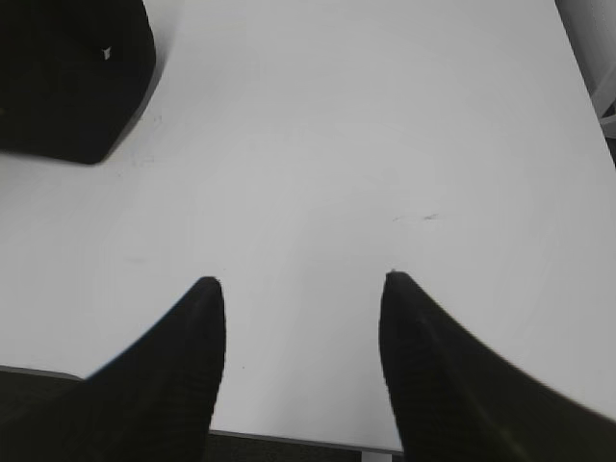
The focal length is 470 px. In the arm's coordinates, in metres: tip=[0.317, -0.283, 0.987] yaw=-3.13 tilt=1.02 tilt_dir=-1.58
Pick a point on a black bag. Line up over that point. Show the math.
Black bag: pixel (78, 58)
Where the gripper would land: (293, 439)
Gap right in the picture ≈ -0.152 m
Gap up in the picture ≈ 0.235 m
Picture right, in the arm's axes = (cos(yaw), sin(yaw)) = (cos(-3.13), sin(-3.13)) = (-1.000, -0.012)
Picture up, in the arm's axes = (-sin(yaw), cos(yaw)) = (0.012, -1.000)
Move = gap right · picture right + gap up · picture up = -0.152 · (-1.000, -0.012) + 0.235 · (0.012, -1.000) = (0.155, -0.233) m
Goal = tip + move = (0.317, -0.283) + (0.155, -0.233) = (0.472, -0.516) m
Distance to move = √(0.155² + (-0.233)²) = 0.280 m
Lined up before moving (within 0.02 m)? 0.280 ≥ 0.02, so no
